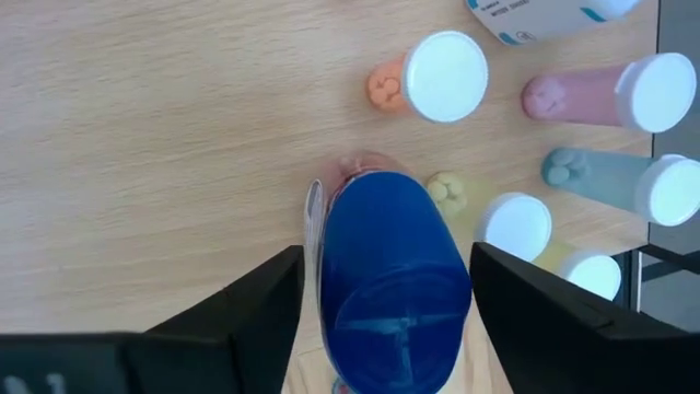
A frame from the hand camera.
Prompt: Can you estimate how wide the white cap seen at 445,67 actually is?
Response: I'd say 2.6 cm.

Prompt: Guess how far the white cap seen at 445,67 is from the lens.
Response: The white cap seen at 445,67 sits about 10.4 cm away.

